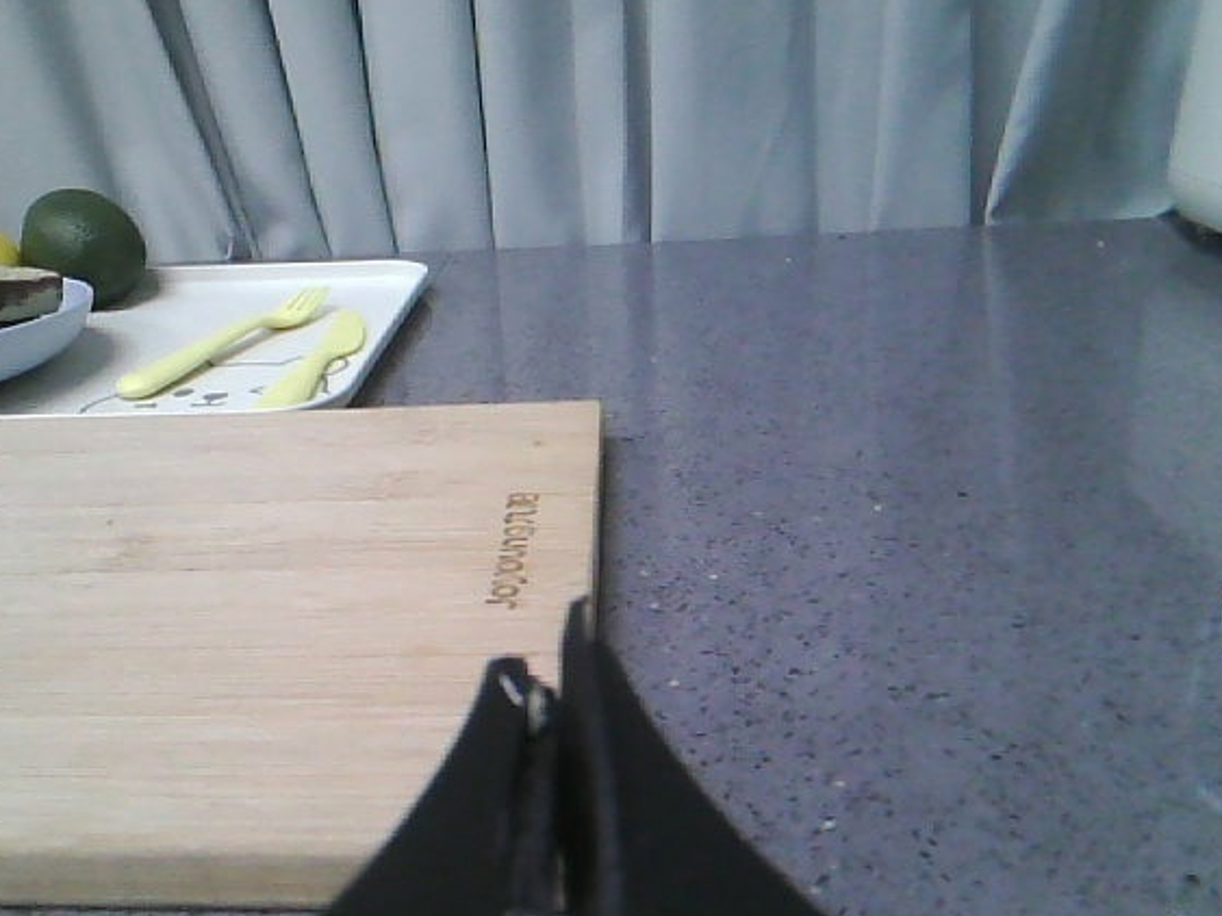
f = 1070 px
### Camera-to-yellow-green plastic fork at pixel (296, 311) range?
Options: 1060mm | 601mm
601mm

